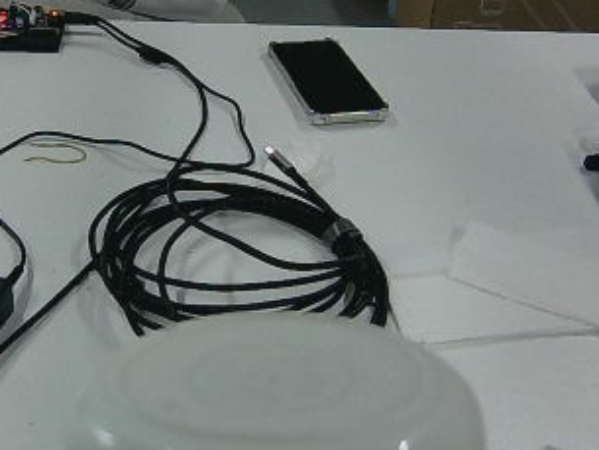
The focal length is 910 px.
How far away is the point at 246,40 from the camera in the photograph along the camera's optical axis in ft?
3.30

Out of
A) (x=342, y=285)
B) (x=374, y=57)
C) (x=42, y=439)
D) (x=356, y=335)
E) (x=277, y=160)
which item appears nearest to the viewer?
(x=356, y=335)

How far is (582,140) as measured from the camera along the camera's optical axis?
893 millimetres

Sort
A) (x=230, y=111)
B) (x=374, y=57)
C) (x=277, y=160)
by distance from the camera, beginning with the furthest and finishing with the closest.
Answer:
1. (x=374, y=57)
2. (x=230, y=111)
3. (x=277, y=160)

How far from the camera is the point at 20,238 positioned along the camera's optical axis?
0.70 m

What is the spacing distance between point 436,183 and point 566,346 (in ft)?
0.66

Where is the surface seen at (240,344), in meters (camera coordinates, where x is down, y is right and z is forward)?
(0.018, -0.009, 0.135)

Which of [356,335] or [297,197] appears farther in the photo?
[297,197]

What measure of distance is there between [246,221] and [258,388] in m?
0.62

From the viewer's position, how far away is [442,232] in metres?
0.75

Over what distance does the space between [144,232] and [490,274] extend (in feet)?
0.87

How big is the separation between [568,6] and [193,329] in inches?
104.39

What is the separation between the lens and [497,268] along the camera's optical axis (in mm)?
724

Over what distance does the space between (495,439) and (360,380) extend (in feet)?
1.61

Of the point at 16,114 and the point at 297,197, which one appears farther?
the point at 16,114

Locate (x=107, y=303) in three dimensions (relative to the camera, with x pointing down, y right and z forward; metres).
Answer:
(0.057, -0.138, 0.650)

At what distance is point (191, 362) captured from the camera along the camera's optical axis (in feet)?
0.42

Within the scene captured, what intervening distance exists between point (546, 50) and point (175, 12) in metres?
0.50

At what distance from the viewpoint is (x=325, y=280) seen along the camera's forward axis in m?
0.69

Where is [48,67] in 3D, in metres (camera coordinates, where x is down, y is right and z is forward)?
(-0.162, -0.259, 0.918)

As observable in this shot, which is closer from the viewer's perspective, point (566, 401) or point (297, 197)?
point (566, 401)

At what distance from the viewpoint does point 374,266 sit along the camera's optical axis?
2.275ft

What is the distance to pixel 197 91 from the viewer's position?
90.7 centimetres
